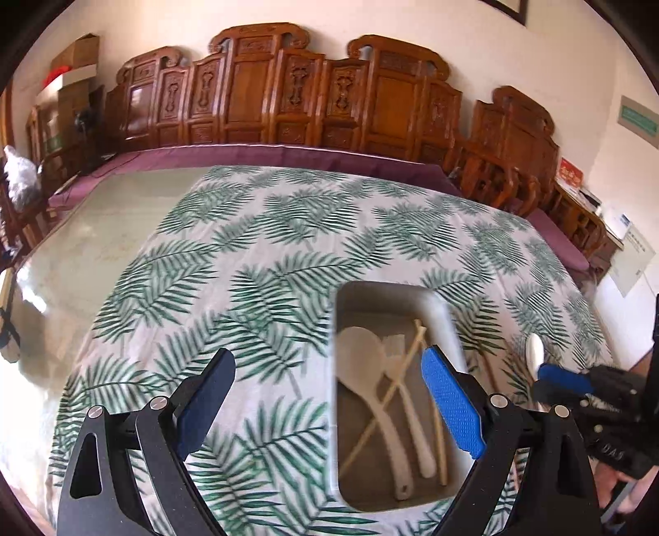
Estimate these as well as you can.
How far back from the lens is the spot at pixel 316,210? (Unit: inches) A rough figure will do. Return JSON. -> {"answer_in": 17}
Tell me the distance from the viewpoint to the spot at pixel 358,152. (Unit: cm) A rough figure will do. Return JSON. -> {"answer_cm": 107}
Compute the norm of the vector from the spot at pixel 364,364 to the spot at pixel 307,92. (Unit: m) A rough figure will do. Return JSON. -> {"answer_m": 1.19}
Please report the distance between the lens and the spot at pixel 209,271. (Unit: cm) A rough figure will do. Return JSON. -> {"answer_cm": 30}
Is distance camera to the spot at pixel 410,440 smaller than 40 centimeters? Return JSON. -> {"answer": true}
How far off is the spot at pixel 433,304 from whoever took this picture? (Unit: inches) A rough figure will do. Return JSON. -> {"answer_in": 10}
